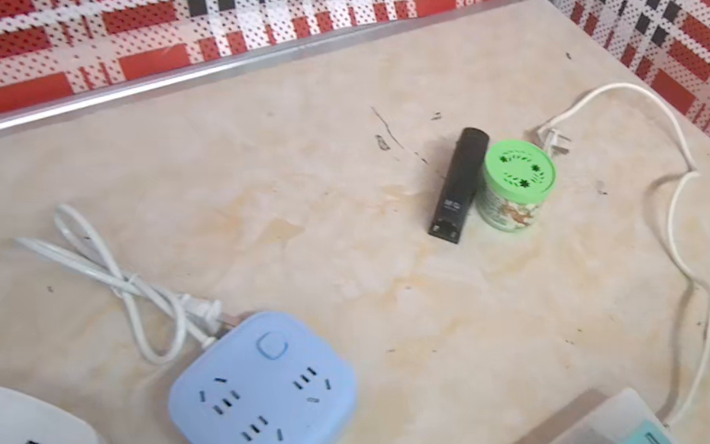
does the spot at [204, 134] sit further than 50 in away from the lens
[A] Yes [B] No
[B]
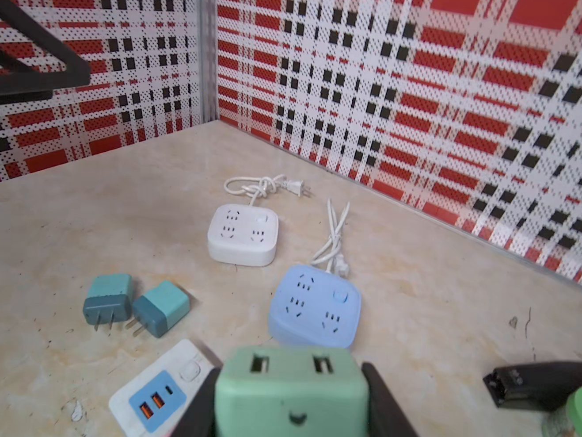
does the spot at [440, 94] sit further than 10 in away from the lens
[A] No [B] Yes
[B]
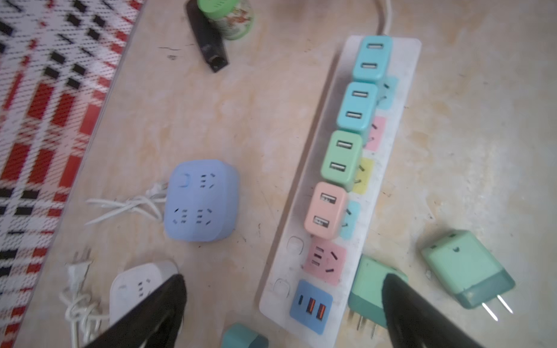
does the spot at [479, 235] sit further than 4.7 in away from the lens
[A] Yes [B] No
[A]
